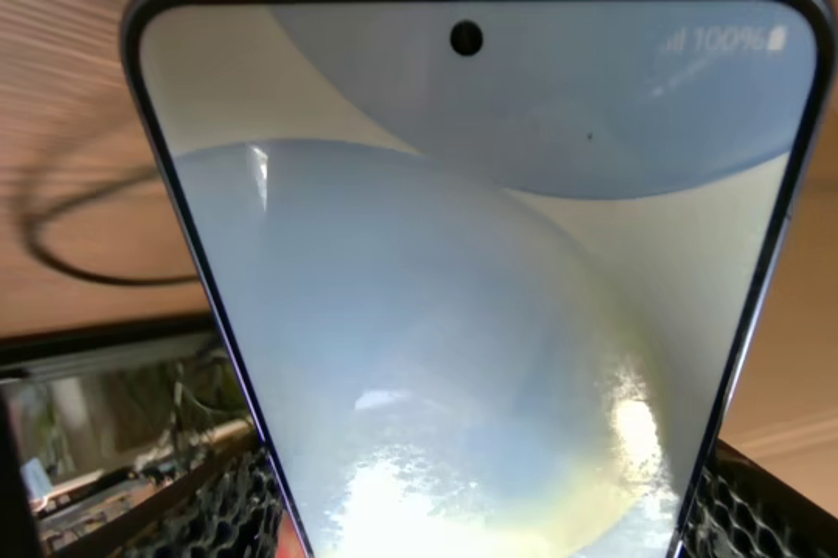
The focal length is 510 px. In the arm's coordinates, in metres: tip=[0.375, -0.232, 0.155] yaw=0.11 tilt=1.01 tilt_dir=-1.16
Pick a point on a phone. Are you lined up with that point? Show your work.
Phone: pixel (484, 179)
Spot straight below the gripper: (489, 458)
Gap right in the picture ≈ 0.017 m
Gap up in the picture ≈ 0.039 m
Picture right, in the arm's axes = (cos(yaw), sin(yaw)) = (cos(0.11), sin(0.11)) = (0.994, 0.110)
Picture up, in the arm's axes = (-sin(yaw), cos(yaw)) = (-0.110, 0.994)
Move = gap right * picture right + gap up * picture up = 0.017 * (0.994, 0.110) + 0.039 * (-0.110, 0.994) = (0.013, 0.041) m
Goal = tip + move = (0.375, -0.232) + (0.013, 0.041) = (0.388, -0.191) m
Length of the move = sqrt(0.013^2 + 0.041^2) = 0.043 m
Lined up (within 0.02 m)? 0.043 >= 0.02, so no
